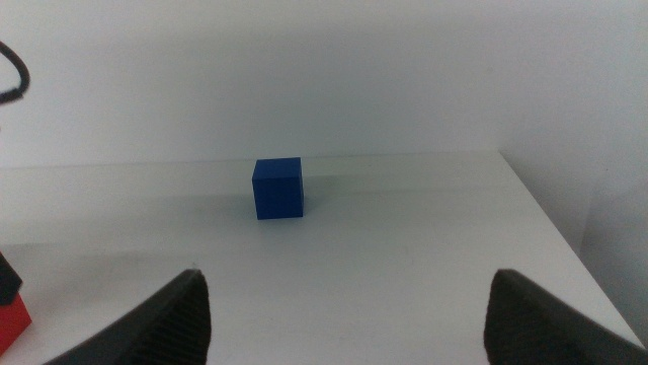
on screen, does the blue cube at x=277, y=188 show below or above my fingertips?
above
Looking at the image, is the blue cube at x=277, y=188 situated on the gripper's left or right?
left
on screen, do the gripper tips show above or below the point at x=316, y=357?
above
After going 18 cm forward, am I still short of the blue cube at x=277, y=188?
yes
